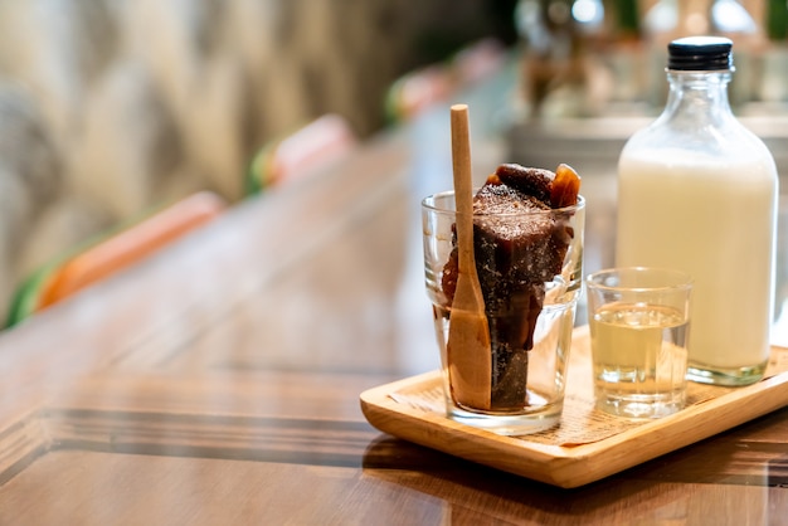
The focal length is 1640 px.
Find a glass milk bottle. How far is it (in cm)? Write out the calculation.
Pixel: (704, 213)
Edges: (679, 39), (731, 384)
Size in pixels = √((731 − 679)² + (384 − 39)²) = 349 px
Physical size ≈ 15.8 cm
Depth = focal length × physical size / size in pixels = 1640 × 15.8 / 349 = 74.2 cm
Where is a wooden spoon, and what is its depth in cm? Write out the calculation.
Pixel: (468, 288)
Edges: (458, 105), (471, 407)
Size in pixels = √((471 − 458)² + (407 − 105)²) = 302 px
Physical size ≈ 12.7 cm
Depth = focal length × physical size / size in pixels = 1640 × 12.7 / 302 = 69.0 cm
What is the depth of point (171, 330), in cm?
93.1
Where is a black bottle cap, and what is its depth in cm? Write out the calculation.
Pixel: (700, 54)
Edges: (669, 54), (731, 53)
Size in pixels = √((731 − 669)² + (54 − 53)²) = 62 px
Physical size ≈ 2.8 cm
Depth = focal length × physical size / size in pixels = 1640 × 2.8 / 62 = 74.1 cm
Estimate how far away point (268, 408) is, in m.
0.792
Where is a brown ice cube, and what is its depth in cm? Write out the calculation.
Pixel: (515, 266)
Edges: (500, 409), (525, 167)
Size in pixels = √((525 − 500)² + (409 − 167)²) = 243 px
Physical size ≈ 10.1 cm
Depth = focal length × physical size / size in pixels = 1640 × 10.1 / 243 = 68.2 cm
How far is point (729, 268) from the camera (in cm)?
74.1
